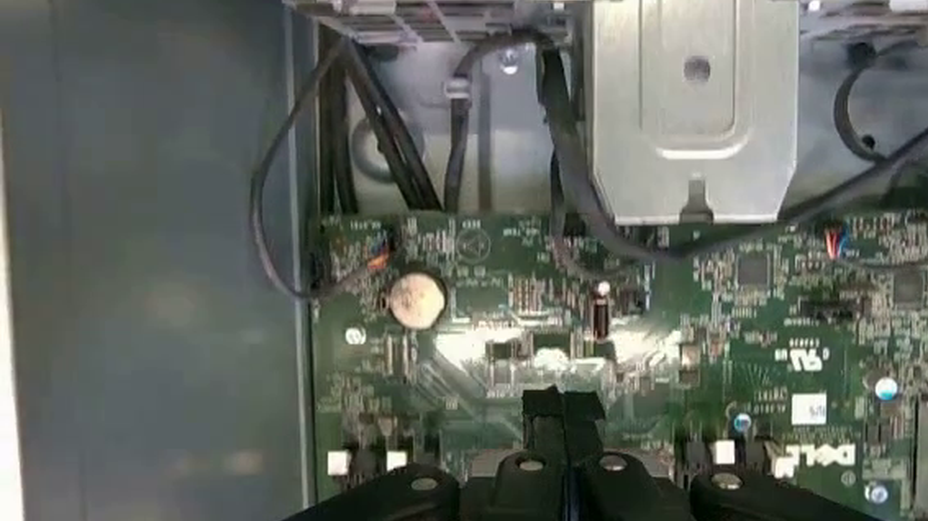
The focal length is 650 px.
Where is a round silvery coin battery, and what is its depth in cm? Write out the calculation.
Location: (413, 294)
Opposite edges: (403, 326), (429, 273)
Size in the image = sqrt((429 - 403)^2 + (326 - 273)^2) = 59 px
Real size: about 2.2 cm
Depth = focal length * real size / size in the image = 650 * 2.2 / 59 = 24.2 cm
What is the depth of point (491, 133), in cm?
25.1
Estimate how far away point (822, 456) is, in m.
0.246
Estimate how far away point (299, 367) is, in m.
0.234
